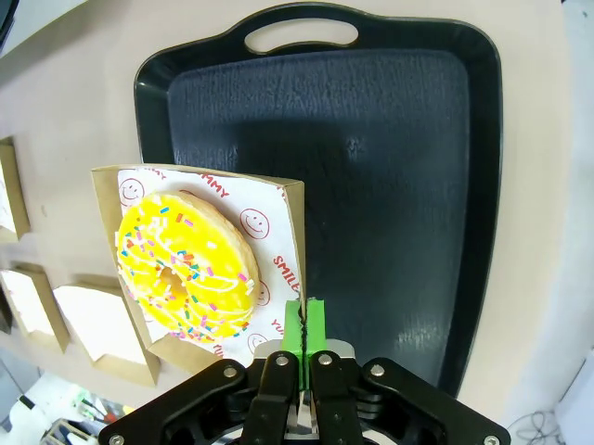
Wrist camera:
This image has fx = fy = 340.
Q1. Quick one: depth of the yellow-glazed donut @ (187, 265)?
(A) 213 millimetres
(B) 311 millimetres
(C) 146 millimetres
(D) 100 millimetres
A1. C

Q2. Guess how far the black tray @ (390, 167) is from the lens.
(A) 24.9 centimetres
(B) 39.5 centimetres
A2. A

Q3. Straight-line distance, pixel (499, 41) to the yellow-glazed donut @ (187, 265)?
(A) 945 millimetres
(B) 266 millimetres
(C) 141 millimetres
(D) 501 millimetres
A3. B

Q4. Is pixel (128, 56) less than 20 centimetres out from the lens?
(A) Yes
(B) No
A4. B

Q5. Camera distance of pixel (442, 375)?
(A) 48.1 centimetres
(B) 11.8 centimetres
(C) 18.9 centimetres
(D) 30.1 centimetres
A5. D

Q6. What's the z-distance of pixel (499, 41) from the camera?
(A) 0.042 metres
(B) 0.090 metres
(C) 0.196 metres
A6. C

